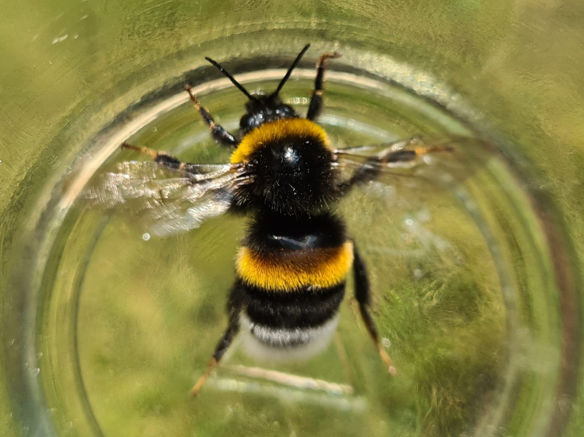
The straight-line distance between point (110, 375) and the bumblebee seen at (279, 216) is 2.8 cm.
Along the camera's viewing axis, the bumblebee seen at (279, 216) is 5.0 cm out.
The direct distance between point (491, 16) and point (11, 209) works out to 4.6 cm.
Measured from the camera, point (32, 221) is 6.8 cm away.
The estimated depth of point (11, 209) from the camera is 6.4 cm.
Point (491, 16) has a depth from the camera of 6.2 cm.
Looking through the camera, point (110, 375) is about 6.7 cm away.
